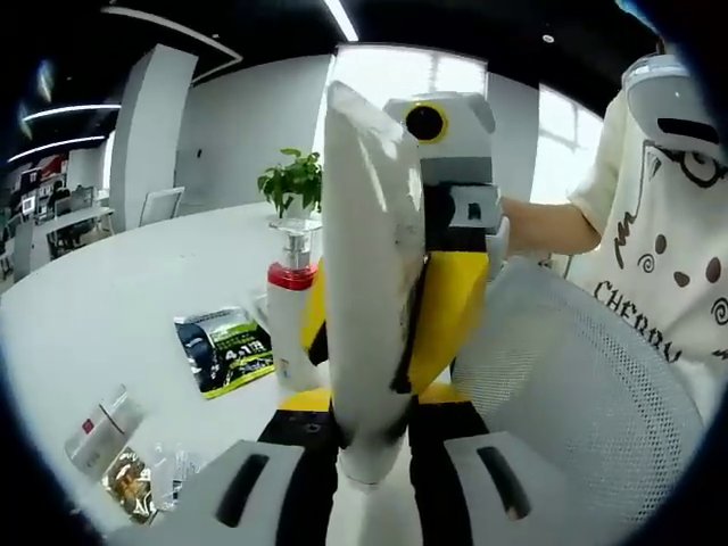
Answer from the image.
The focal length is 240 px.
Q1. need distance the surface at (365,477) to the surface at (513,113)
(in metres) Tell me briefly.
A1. About 2.96 m, straight-line.

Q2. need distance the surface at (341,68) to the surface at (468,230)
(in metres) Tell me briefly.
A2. About 2.98 m, straight-line.

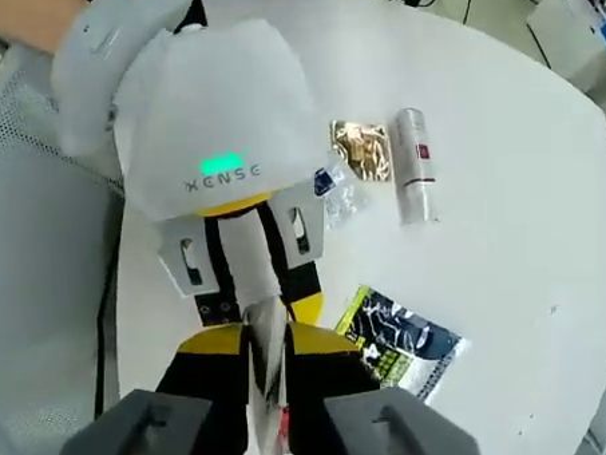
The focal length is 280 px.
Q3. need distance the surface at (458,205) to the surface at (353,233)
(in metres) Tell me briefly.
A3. About 0.14 m, straight-line.

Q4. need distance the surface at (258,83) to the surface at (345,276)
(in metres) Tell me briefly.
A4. About 0.23 m, straight-line.

